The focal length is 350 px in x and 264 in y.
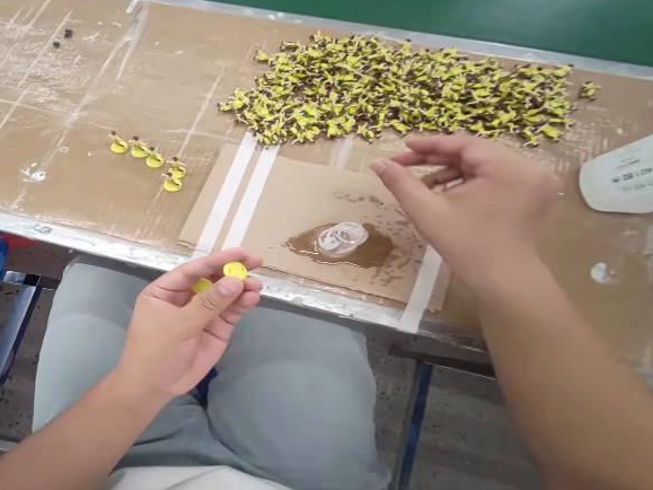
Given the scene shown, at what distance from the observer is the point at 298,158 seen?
378 mm

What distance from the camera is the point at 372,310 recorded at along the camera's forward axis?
1.150 feet

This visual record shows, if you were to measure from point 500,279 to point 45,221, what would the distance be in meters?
0.369

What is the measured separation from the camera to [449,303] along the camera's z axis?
1.222 feet

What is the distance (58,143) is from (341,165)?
0.297m

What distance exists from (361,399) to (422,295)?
0.162 m

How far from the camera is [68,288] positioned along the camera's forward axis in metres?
0.337

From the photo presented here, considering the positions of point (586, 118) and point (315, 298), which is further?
point (586, 118)

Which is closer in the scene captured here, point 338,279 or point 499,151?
point 499,151

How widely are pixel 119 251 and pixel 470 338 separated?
0.323m

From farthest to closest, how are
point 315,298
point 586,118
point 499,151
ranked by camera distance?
point 586,118 > point 315,298 > point 499,151

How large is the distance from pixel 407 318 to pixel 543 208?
14.7 centimetres

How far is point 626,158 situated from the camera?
0.423m

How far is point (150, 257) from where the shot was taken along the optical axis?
11.76 inches

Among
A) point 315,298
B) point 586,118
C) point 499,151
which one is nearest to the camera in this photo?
point 499,151

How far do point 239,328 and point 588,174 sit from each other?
15.39 inches

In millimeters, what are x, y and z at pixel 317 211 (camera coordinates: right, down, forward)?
(-10, -43, 361)

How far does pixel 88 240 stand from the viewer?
28.2 cm

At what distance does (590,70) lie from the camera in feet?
1.679

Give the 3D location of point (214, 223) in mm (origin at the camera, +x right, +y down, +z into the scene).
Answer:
(-102, -28, 323)

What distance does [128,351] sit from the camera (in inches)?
8.29

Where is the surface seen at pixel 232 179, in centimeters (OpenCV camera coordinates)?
(-8.9, -8.6, 34.3)
